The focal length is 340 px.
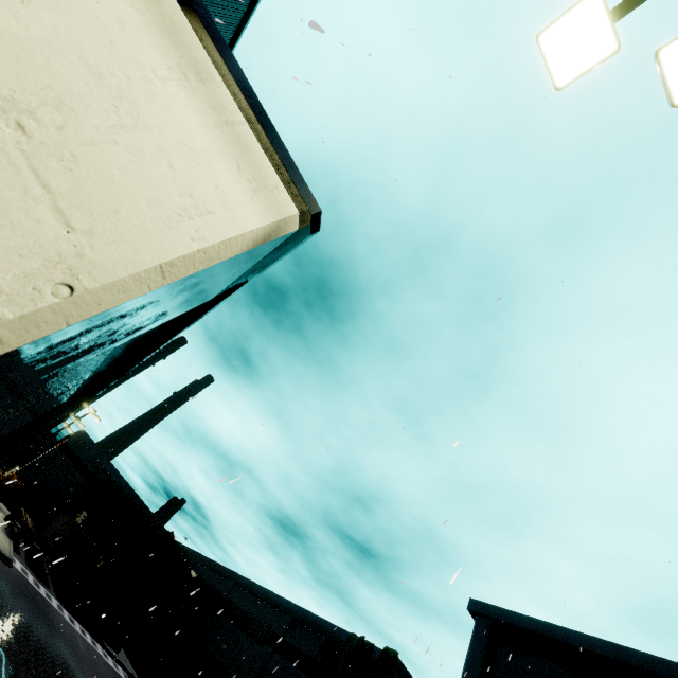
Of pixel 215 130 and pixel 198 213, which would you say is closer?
pixel 198 213

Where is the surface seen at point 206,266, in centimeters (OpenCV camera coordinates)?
(-43, -24, 110)

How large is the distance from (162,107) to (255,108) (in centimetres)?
35

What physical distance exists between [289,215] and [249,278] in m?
0.53

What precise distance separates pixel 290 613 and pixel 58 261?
37707 mm

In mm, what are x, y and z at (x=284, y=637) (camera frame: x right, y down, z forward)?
(-4516, 24686, 28062)

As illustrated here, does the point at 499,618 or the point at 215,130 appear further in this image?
the point at 499,618

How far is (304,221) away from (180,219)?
513mm

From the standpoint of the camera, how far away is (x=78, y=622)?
29.1m

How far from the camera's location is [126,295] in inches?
36.0

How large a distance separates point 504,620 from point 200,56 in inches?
1122

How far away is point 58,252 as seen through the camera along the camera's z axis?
80 cm

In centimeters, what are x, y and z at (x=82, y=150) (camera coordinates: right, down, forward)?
(-68, -50, 89)

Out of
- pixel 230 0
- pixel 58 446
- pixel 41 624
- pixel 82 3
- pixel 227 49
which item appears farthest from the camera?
pixel 58 446

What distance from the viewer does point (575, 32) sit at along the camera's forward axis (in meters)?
3.93

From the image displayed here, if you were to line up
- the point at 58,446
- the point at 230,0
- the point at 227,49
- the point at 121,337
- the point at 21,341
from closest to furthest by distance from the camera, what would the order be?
the point at 21,341, the point at 227,49, the point at 121,337, the point at 230,0, the point at 58,446

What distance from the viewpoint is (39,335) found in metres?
0.78

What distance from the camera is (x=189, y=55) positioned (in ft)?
3.95

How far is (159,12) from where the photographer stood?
45.9 inches

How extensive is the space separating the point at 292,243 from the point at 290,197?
0.62 ft

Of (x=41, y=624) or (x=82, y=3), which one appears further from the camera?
(x=41, y=624)

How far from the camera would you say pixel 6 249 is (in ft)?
2.43

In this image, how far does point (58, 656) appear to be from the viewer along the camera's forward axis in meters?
18.5
